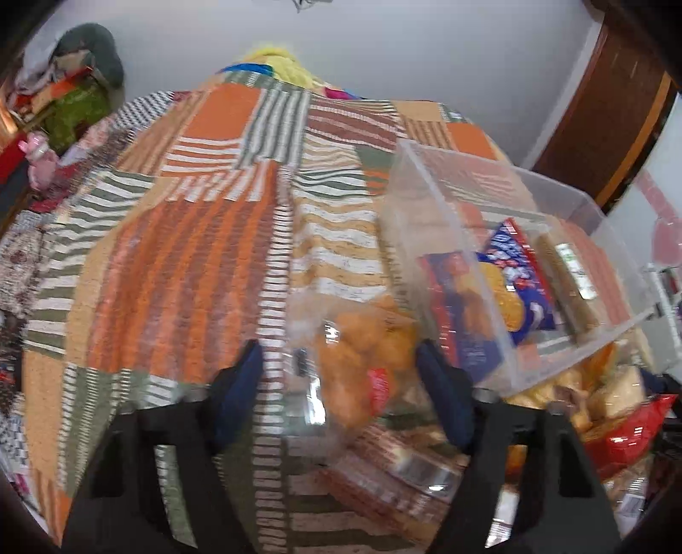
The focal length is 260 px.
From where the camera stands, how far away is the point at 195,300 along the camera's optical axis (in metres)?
0.16

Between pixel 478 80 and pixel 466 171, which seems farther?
pixel 478 80

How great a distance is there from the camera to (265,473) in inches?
4.33

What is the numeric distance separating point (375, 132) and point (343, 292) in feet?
1.26

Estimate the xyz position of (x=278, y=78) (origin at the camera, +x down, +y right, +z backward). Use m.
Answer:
(-0.480, -0.155, -0.490)

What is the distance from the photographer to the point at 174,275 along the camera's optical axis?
0.17m

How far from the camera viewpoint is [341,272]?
0.570 ft

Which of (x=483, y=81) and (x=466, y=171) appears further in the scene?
(x=483, y=81)

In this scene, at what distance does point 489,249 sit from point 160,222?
27.6cm

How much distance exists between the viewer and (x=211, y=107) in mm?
373

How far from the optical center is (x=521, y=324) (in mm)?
113

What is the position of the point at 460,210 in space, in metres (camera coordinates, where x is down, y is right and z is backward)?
(-0.064, 0.118, -0.235)

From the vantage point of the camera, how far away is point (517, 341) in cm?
11.5

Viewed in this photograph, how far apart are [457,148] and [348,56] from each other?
3.479 feet

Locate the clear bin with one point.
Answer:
(503, 188)

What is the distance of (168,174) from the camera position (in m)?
0.30

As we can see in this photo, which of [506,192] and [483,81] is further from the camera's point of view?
[483,81]

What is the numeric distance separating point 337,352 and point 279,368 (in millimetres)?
37
